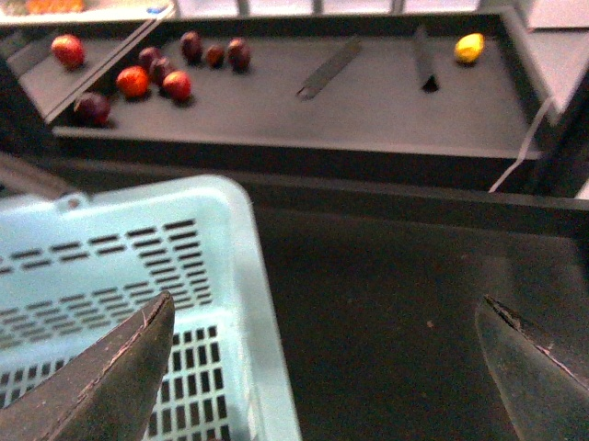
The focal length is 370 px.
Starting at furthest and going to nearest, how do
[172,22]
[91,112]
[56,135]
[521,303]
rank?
1. [172,22]
2. [91,112]
3. [56,135]
4. [521,303]

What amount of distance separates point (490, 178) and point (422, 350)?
0.376m

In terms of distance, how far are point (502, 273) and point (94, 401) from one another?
0.647 meters

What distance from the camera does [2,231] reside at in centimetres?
26.7

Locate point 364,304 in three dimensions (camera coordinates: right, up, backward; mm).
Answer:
(110, -125, -575)

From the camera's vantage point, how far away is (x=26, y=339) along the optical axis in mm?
370

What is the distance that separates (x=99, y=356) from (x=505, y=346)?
9.0 cm

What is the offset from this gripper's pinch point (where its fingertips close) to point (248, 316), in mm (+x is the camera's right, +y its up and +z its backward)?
(-35, -32, -115)

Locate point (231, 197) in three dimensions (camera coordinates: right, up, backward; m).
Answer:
(-0.047, 0.020, -0.273)

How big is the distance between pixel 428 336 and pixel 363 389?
0.124m

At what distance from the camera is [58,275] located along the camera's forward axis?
0.308 m

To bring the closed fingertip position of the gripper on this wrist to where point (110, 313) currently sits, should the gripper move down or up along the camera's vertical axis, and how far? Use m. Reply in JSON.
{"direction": "down", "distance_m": 0.067}

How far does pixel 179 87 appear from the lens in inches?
40.32

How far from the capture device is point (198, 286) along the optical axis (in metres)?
0.367

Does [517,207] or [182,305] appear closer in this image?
[182,305]

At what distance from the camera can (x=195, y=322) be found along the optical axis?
414mm

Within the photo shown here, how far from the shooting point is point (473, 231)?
65.2 cm

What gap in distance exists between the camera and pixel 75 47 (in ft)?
4.086

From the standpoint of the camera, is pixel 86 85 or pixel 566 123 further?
pixel 86 85

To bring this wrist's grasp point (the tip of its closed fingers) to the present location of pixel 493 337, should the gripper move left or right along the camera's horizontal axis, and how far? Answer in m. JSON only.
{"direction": "right", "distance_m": 0.042}

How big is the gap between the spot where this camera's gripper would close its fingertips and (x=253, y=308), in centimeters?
12.6

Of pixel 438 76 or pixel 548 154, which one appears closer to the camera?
pixel 548 154

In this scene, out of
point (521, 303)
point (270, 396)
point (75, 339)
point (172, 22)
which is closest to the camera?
point (270, 396)

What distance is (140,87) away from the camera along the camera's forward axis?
1074 mm

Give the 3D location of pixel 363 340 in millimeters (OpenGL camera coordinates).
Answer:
(101, -170, -537)

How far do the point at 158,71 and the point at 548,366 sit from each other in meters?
1.191
